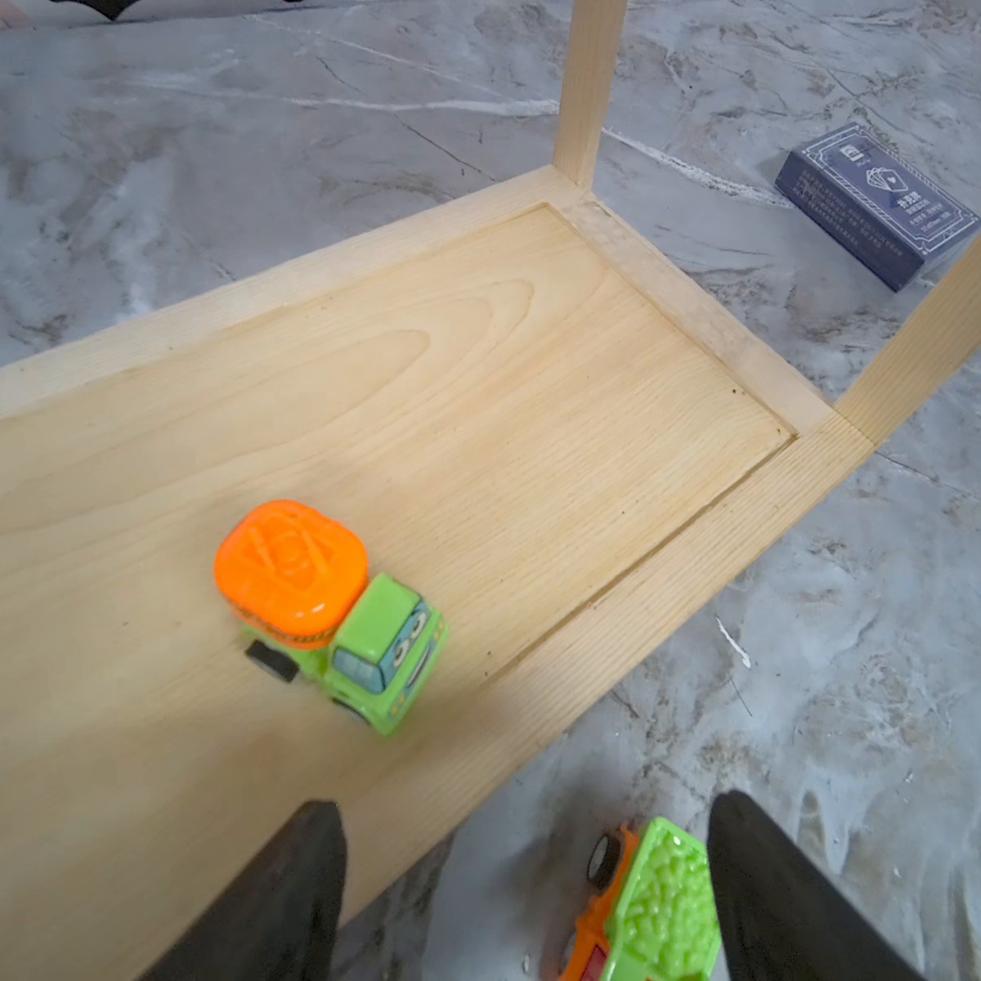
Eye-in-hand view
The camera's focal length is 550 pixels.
Estimate how far the green-bedded truck seen at [665, 898] sits to the left or right of the gripper tips. [cm]
Answer: 3.3 right
How far does the arm still need to advance before the fingertips are even with the green-bedded truck seen at [665, 898]? [cm] Digits only.
Answer: 1.6
Do the fingers need to come up or go down in the wrist cam's view to aim at the green-bedded truck seen at [665, 898]?
Answer: down
